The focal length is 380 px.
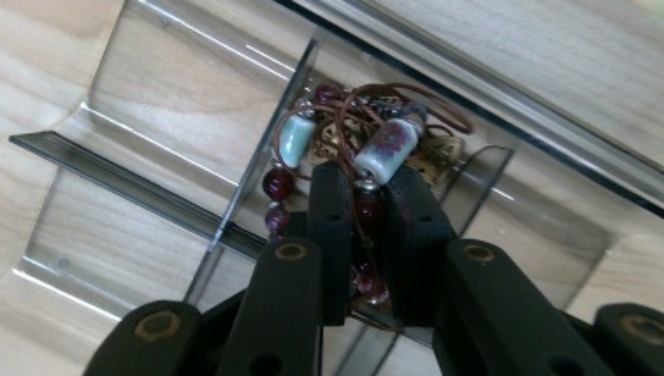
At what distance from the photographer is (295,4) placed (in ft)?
0.250

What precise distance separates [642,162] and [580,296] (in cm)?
7.2

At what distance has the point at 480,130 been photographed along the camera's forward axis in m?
0.120

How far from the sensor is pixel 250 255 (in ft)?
0.431

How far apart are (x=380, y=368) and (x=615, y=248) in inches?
3.65

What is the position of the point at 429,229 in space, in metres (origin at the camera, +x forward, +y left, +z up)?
(0.076, -0.019, -0.008)

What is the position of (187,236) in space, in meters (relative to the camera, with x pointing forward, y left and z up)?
(0.131, 0.050, -0.017)

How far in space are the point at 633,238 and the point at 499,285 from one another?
10.2 cm

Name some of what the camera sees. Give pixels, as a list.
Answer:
- clear divider [259, 157]
- beaded bracelet [373, 144]

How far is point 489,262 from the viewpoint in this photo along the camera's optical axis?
0.069m

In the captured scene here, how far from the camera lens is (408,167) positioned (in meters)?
0.098

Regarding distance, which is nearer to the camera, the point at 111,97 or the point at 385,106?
the point at 385,106

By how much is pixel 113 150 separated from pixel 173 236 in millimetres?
34

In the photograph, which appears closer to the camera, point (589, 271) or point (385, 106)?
point (385, 106)

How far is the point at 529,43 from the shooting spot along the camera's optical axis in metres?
0.118

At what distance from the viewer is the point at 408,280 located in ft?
0.257

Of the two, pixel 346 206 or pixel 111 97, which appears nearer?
pixel 346 206

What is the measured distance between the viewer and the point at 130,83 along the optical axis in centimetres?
12.0
